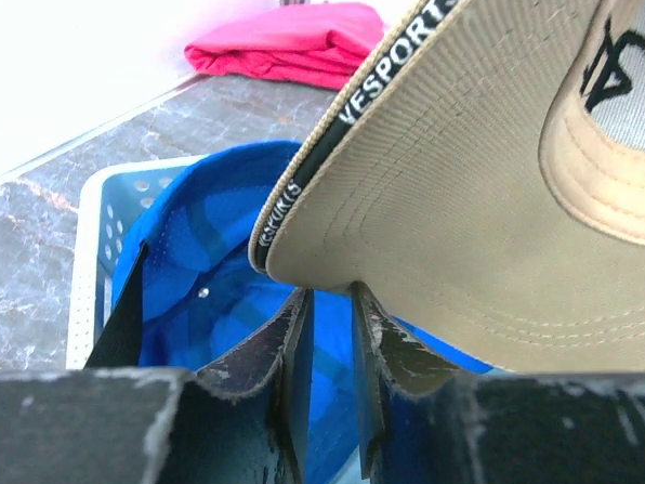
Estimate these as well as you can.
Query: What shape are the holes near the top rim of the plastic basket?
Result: They are small and rounded, like ovals or circles.
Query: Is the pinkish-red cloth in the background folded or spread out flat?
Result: Folded up
Query: how far away is the blue cap located at (202, 261) from the camera in this shot
Result: 25.1 cm
Query: Let me know the depth of the surface at (307, 196).
Result: 9.9 cm
Query: Find out if the surface at (18, 154) is farther than 60 cm from the camera
Yes or no?
Result: no
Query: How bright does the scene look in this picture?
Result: The scene is brightly lit, with the upper left corner looking almost pure white.
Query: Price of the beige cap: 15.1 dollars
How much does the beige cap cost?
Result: 15.1 dollars
